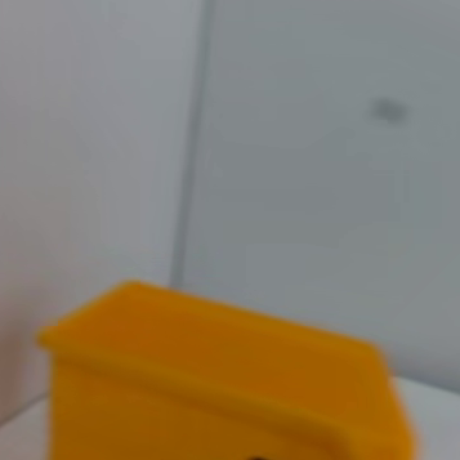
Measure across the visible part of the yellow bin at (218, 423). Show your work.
Real span ≈ 22.9 cm
Edges: (49, 407), (402, 407)
Span in the image = 402 − 49 = 353 px
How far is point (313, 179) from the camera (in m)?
0.824
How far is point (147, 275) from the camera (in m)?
0.818
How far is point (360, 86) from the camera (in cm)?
79.0
